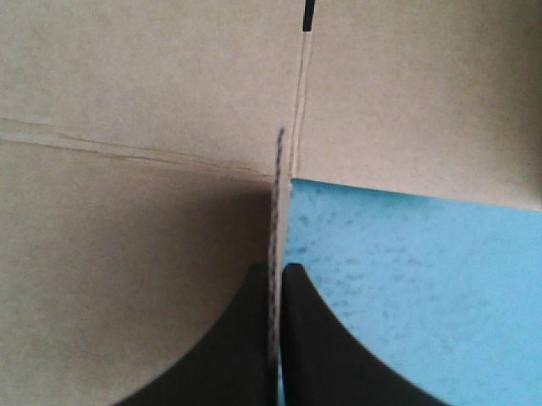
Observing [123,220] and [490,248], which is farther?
[490,248]

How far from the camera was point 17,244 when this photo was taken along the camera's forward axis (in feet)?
0.540

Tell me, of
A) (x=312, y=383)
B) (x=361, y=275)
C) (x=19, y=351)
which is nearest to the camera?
(x=312, y=383)

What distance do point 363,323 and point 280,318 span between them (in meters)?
0.105

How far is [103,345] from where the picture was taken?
0.561 feet

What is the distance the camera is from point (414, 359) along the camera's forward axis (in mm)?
205

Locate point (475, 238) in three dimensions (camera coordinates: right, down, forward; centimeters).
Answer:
(10.4, 2.8, 21.3)

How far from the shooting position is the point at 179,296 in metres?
0.177

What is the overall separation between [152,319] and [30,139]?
3.45 inches

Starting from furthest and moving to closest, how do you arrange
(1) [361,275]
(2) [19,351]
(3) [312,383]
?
1. (1) [361,275]
2. (2) [19,351]
3. (3) [312,383]

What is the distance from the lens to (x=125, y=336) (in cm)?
17.2

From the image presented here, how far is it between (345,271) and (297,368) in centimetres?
13.1

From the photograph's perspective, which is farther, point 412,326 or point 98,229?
point 412,326

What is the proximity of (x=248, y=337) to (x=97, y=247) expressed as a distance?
0.112m

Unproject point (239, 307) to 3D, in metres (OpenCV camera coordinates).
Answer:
(-0.007, 0.027, 0.092)

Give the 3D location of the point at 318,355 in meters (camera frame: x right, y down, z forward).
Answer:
(0.009, 0.030, 0.074)

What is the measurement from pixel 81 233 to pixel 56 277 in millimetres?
19

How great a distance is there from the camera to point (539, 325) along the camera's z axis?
22.0 centimetres

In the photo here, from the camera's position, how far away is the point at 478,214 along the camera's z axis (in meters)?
0.213

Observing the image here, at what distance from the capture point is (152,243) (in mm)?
175

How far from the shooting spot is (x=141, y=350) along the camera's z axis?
17.4 cm

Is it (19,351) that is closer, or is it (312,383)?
(312,383)
